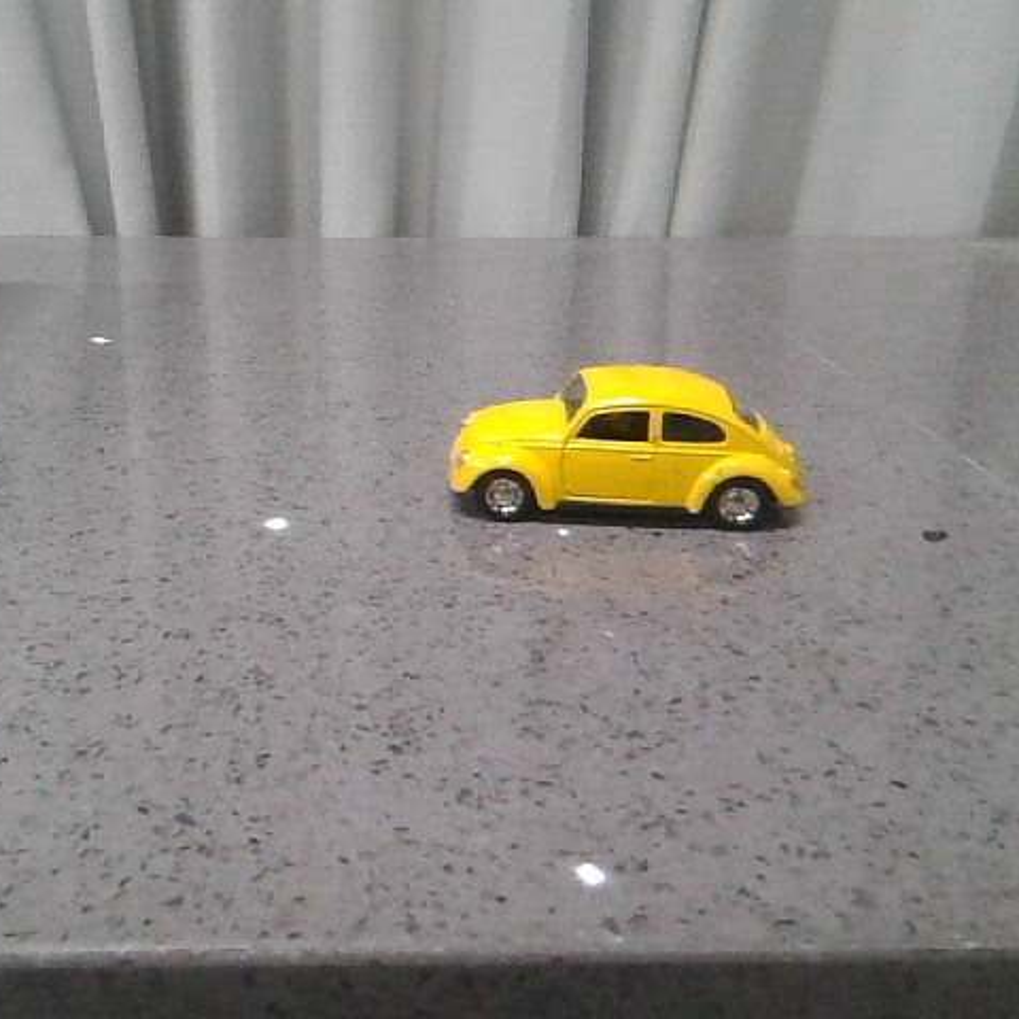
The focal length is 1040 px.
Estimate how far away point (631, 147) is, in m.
0.74
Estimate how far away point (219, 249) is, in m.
0.77
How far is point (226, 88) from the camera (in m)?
0.73
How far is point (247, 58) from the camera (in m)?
0.74
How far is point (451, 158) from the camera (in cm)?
77.3
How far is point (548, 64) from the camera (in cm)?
70.7
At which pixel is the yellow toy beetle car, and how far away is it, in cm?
(676, 438), 30.4 cm
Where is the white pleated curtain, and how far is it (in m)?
(81, 117), 0.791 m
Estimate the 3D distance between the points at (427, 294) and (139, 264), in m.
0.23
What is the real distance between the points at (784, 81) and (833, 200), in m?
0.10
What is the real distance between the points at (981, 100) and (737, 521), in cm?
60.2
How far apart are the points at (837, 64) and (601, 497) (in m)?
0.63
